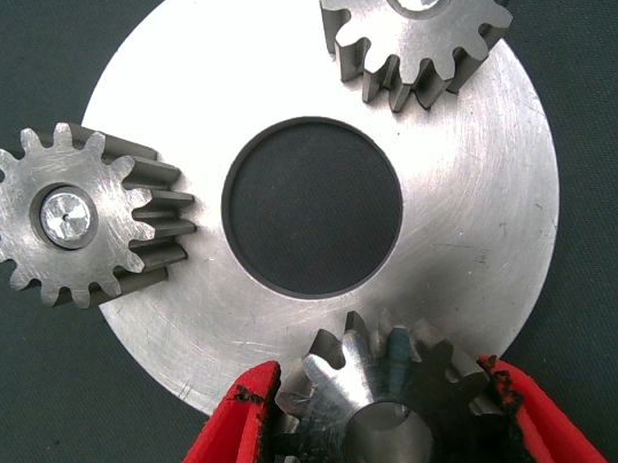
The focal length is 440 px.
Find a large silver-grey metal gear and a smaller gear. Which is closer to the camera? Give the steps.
Large silver-grey metal gear: at (85, 219), depth ≈ 10.1 cm
Smaller gear: at (357, 452), depth ≈ 7.7 cm
Comparison: 7.7 < 10.1
Closer to the camera: smaller gear
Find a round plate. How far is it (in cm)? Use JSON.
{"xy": [212, 70], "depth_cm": 12.0}
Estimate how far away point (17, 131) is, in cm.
13.2
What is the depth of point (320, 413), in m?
0.08
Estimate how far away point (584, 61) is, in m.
0.12
